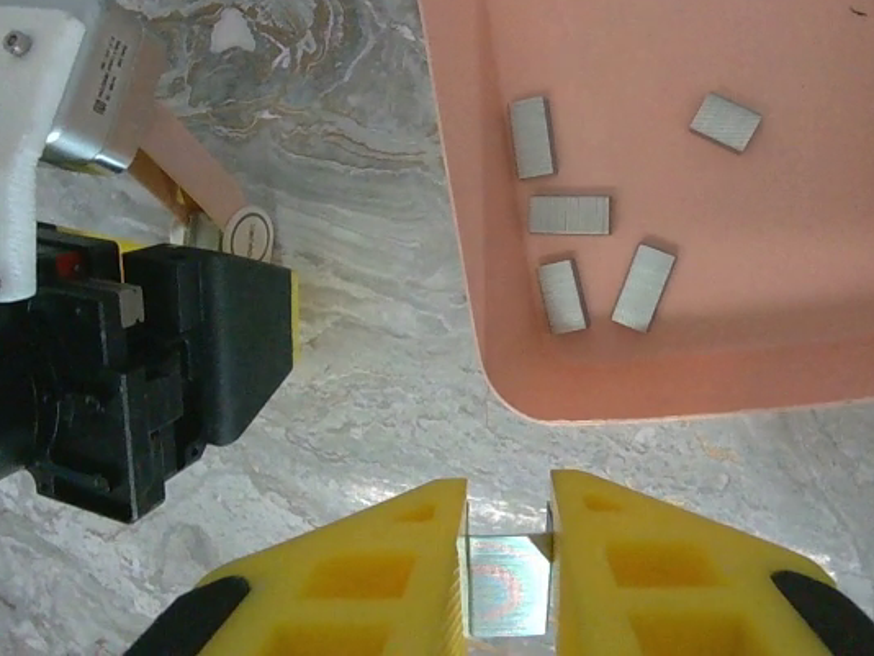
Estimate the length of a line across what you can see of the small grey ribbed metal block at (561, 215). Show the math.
Real span ≈ 2.7 cm
Edges: (529, 215), (609, 215)
Span in pixels = 609 - 529 = 80 px
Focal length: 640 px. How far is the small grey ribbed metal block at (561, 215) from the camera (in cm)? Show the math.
Depth = focal length × real span / span in pixels = 640 × 2.7 / 80 = 21.6 cm
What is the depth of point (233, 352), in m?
0.18
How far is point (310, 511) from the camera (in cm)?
25.0
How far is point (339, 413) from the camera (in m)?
0.24
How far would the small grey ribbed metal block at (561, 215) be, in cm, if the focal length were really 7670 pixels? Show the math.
Depth = focal length × real span / span in pixels = 7670 × 2.7 / 80 = 258.9 cm
